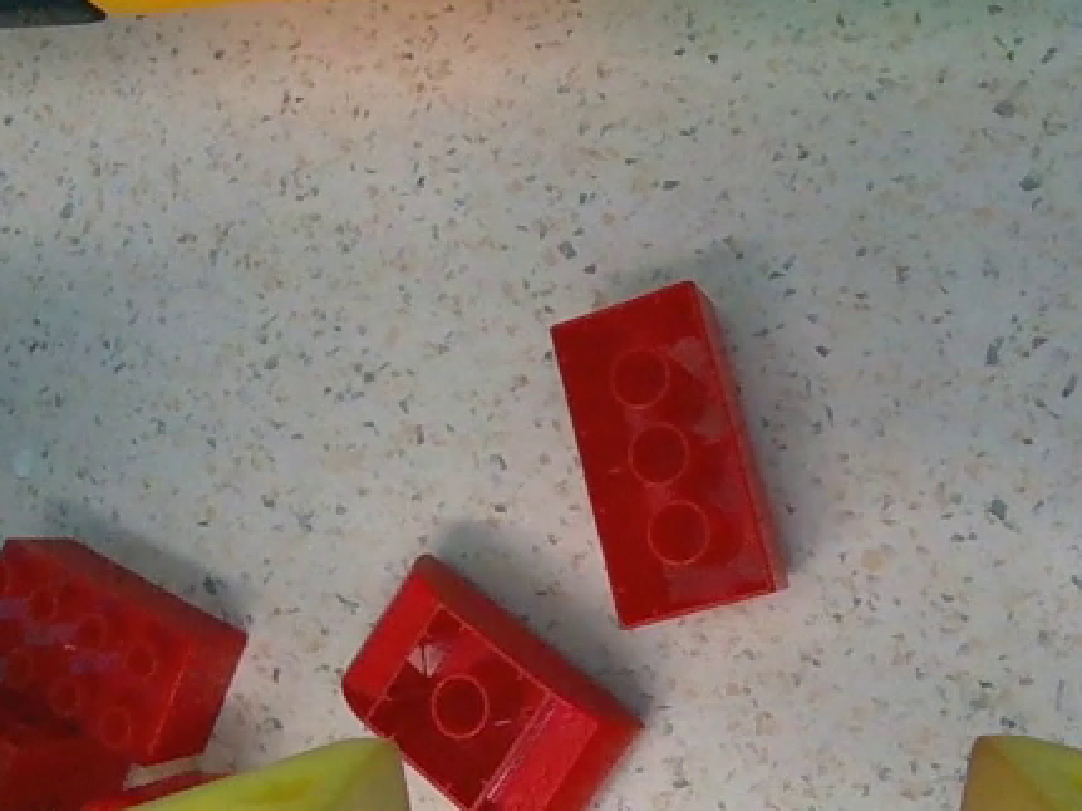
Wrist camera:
What does the curved red lego @ <490, 704> measure lengthwise in centimetres? Roughly is fine.

approximately 6 cm

Tell me the width of the curved red lego @ <490, 704> in the real world. (Unit: centimetres) Roughly is fine.

approximately 4 cm

Could you estimate how far the long red lego @ <666, 453> is from the camera in centimetres? Roughly is fine.

approximately 20 cm

